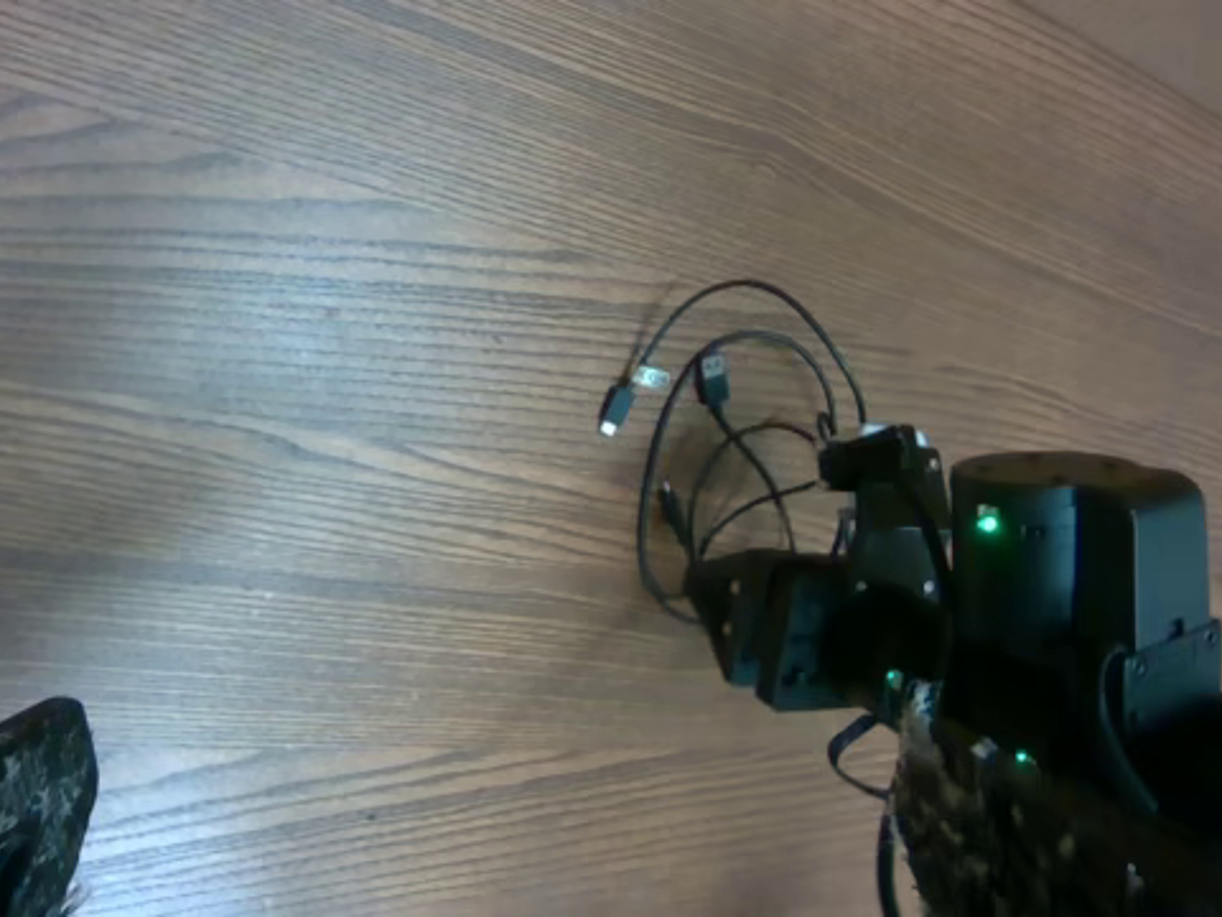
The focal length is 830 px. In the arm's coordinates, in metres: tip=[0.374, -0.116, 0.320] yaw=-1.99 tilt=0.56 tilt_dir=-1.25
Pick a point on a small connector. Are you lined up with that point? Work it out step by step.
Small connector: at (617, 406)
Going straight down, the gripper lands at: (213, 471)
Error right in the image ≈ 0.218 m
Error up in the image ≈ 0.031 m
Image right, in the arm's axes = (cos(yaw), sin(yaw)) = (cos(-1.99), sin(-1.99)) = (-0.407, -0.913)
Image up, in the arm's axes = (-sin(yaw), cos(yaw)) = (0.913, -0.407)
Move = error right · image right + error up · image up = 0.218 · (-0.407, -0.913) + 0.031 · (0.913, -0.407) = (-0.060, -0.212) m
Goal = tip + move = (0.374, -0.116) + (-0.060, -0.212) = (0.314, -0.328) m
Length of the move = √((-0.060)² + (-0.212)²) = 0.220 m
Lined up (within 0.02 m)? 0.220 ≥ 0.02, so no
